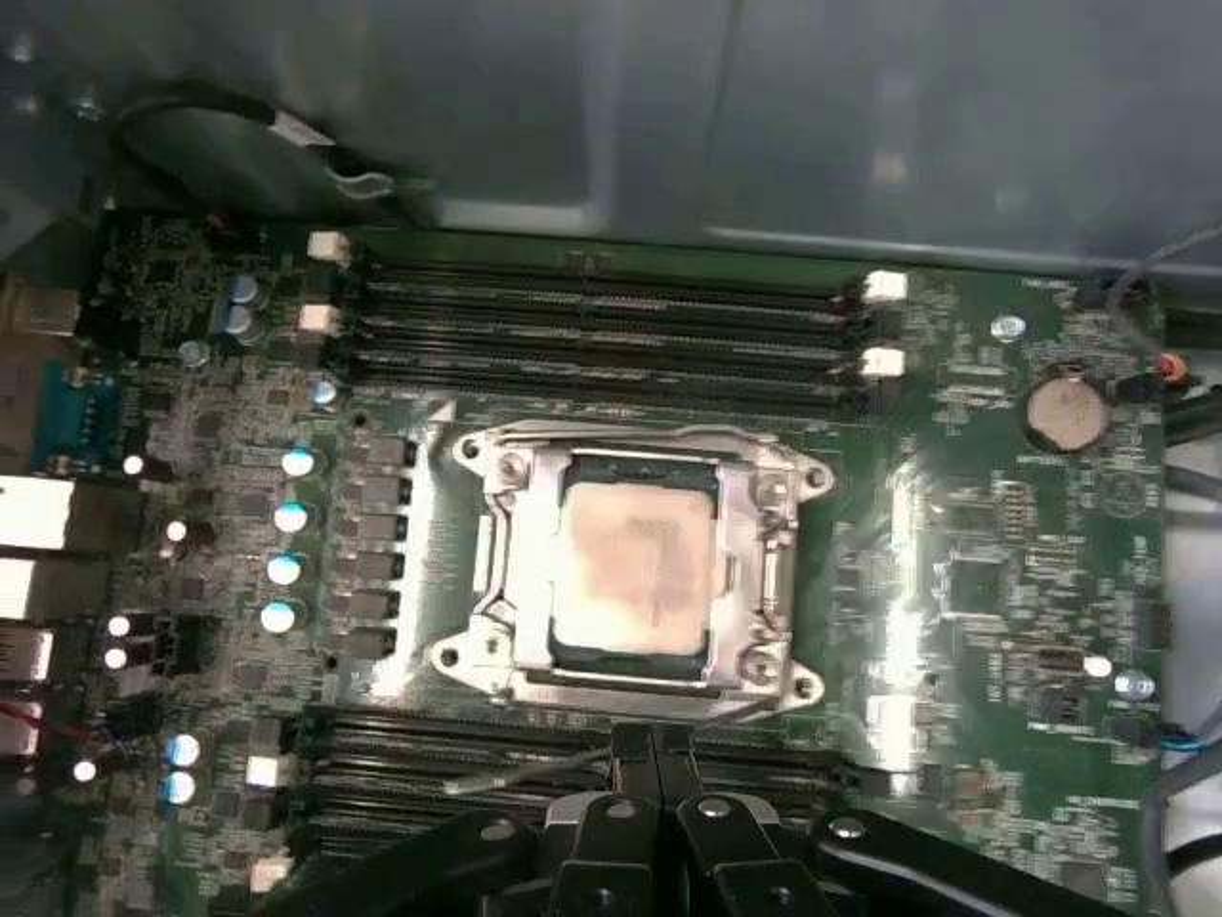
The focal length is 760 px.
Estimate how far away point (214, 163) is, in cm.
18.8
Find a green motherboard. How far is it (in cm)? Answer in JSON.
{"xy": [995, 575], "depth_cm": 20.2}
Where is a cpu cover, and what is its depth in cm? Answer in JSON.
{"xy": [774, 575], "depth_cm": 19.7}
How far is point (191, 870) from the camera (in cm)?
19.6
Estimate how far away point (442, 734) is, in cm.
19.8
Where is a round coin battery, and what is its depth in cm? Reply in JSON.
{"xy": [1064, 407], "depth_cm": 20.1}
